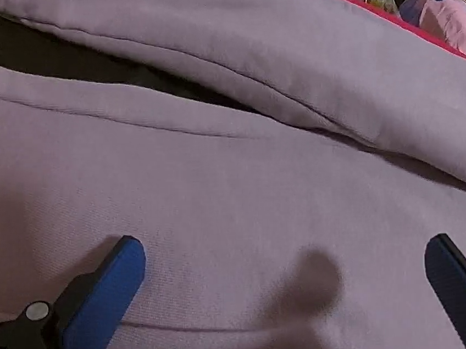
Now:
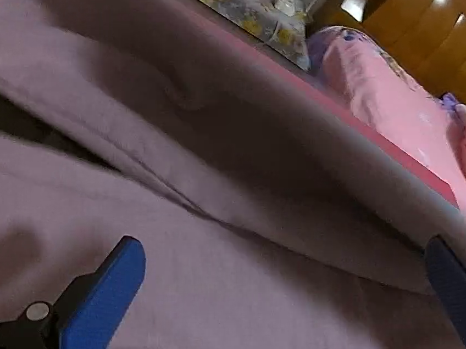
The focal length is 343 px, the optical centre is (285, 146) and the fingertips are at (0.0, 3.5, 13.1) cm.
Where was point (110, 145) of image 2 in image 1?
[214, 66]
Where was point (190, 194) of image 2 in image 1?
[323, 105]
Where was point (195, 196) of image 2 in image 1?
[329, 107]
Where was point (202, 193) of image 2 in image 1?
[337, 102]
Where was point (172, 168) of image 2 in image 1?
[295, 78]
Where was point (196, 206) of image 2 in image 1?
[333, 122]
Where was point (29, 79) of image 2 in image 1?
[108, 21]
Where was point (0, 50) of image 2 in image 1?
[71, 3]
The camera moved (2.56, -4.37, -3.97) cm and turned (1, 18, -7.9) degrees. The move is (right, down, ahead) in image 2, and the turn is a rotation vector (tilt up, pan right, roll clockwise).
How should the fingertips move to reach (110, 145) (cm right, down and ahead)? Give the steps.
Same point in image 1: (214, 66)
Lens distortion: significant, but it mostly cancels in the depth
With the camera's turn undone = (214, 66) rotated by (-1, -18, 7.9) degrees = (104, 45)
Parallax in y = 45 − 145 = -100 px
Pixels from centre = 45 − 146 = -101 px
Depth = (focal length × move down − pixels from centre × move ahead) ÷ parallax = (343 × (-4.37) − (-101) × (-3.97)) ÷ (-100) = (-1498.91 − 400.97) ÷ (-100) = -1899.88 ÷ (-100) = 19.0 cm
Right of the camera ≈ -10.6 cm
Down from the camera ≈ 0.0 cm
From the fingertips = (right, down, depth) − fingertips = (-10.6, 0.0, 19.0) − (0.0, 3.5, 13.1) = (-10.6, -3.5, 5.9) cm
Would the fingertips close on that exact spot? no
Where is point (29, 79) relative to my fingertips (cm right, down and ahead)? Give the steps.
Same point in image 1: (108, 21)
Lens distortion: too large to triangulate
Depth ≈ 17.3 cm
Right of the camera ≈ -16.5 cm
Down from the camera ≈ -4.4 cm
From the fingertips = (right, down, depth) − fingertips = (-16.5, -4.4, 17.3) − (0.0, 3.5, 13.1) = (-16.5, -7.9, 4.2) cm
Would the fingertips close on that exact spot? no
